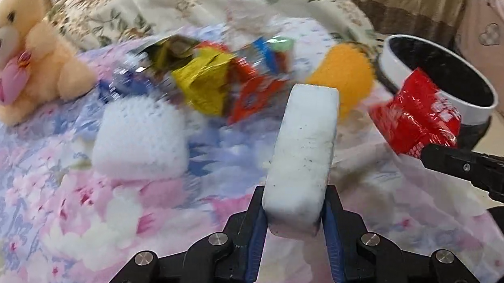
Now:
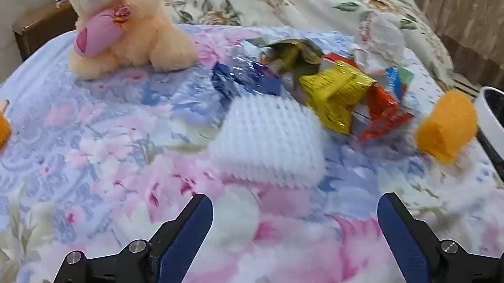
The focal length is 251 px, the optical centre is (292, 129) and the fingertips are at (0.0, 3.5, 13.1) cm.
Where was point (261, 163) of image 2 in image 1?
[129, 162]
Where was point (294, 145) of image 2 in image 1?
[144, 139]
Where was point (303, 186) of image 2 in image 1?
[174, 175]
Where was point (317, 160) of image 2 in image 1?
[172, 147]
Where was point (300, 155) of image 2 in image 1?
[152, 147]
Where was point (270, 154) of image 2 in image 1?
[132, 152]
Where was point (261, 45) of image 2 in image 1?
[139, 53]
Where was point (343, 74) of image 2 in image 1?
[206, 58]
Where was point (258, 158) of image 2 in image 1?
[125, 158]
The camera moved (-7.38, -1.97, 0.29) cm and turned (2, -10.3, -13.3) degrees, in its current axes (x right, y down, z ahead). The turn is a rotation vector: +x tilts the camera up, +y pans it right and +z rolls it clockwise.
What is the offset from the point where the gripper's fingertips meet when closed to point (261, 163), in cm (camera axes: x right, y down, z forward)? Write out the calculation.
In image 1: (129, 162)
Lens distortion: too large to triangulate
Depth ≈ 16.6 cm
Right of the camera = (x − centre x) × depth ÷ focal length = (261 − 292) × 16.6 ÷ 251 = -2.1 cm
Down from the camera = (y − centre y) × depth ÷ focal length = (163 − 129) × 16.6 ÷ 251 = 2.2 cm
From the fingertips = (right, down, depth) − fingertips = (-2.1, 2.2, 16.6) − (0.0, 3.5, 13.1) = (-2.1, -1.3, 3.5) cm
Between the fingers? no
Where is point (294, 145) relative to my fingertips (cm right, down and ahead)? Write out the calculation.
In image 1: (144, 139)
Lens distortion: too large to triangulate
Depth ≈ 17.0 cm
Right of the camera = (x − centre x) × depth ÷ focal length = (294 − 292) × 17.0 ÷ 251 = 0.1 cm
Down from the camera = (y − centre y) × depth ÷ focal length = (145 − 129) × 17.0 ÷ 251 = 1.1 cm
From the fingertips = (right, down, depth) − fingertips = (0.1, 1.1, 17.0) − (0.0, 3.5, 13.1) = (0.1, -2.4, 3.9) cm
Between the fingers? no
